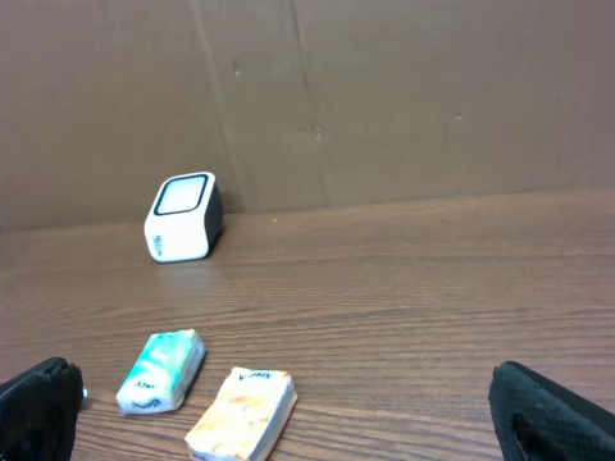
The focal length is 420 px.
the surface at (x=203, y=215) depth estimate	55.6 centimetres
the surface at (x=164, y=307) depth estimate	47.7 centimetres
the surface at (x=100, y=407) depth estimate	35.2 centimetres
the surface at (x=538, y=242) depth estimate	45.9 centimetres
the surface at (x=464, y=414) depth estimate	28.8 centimetres
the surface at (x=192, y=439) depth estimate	27.8 centimetres
